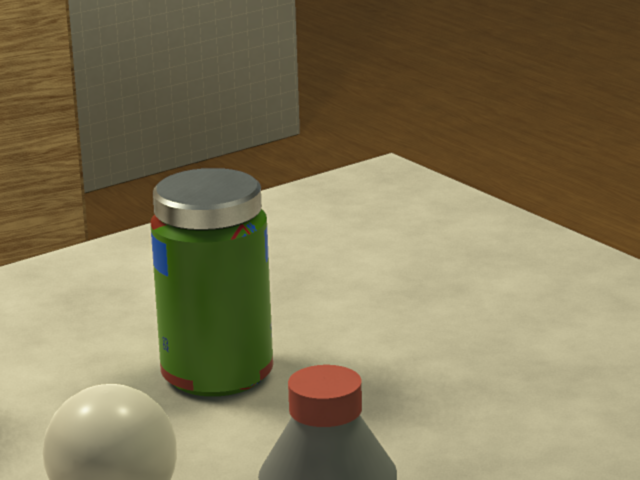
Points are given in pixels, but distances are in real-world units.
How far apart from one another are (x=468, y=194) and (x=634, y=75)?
2.546 m

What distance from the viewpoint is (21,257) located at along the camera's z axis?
231.5 centimetres

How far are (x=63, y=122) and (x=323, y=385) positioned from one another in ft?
5.071

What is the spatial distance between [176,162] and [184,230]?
2377mm

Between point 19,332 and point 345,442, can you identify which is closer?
point 345,442

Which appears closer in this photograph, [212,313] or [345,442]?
[345,442]

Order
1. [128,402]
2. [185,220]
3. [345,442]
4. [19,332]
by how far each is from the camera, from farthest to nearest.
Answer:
[19,332]
[185,220]
[128,402]
[345,442]

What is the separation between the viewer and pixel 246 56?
342.3 cm

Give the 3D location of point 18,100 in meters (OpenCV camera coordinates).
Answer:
(-0.354, -0.164, 2.243)

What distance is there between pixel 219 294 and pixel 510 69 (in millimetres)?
2892

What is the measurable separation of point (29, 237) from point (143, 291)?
3.701 feet

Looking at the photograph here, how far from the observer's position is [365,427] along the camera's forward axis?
0.785 meters

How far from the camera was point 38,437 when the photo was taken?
3.400ft

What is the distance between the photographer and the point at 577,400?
1.057 metres

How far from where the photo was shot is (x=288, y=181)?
131.36 inches

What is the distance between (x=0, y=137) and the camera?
2250mm

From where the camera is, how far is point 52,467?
0.931 metres

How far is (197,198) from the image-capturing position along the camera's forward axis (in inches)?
40.80

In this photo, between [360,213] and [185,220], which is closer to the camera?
[185,220]

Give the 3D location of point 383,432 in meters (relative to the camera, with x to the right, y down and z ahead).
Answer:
(0.034, 0.104, 1.030)

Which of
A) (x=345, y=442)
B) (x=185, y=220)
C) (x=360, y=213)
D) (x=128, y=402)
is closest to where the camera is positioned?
(x=345, y=442)

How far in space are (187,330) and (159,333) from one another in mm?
28

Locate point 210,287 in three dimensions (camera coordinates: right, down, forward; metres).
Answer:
(-0.060, 0.026, 1.041)
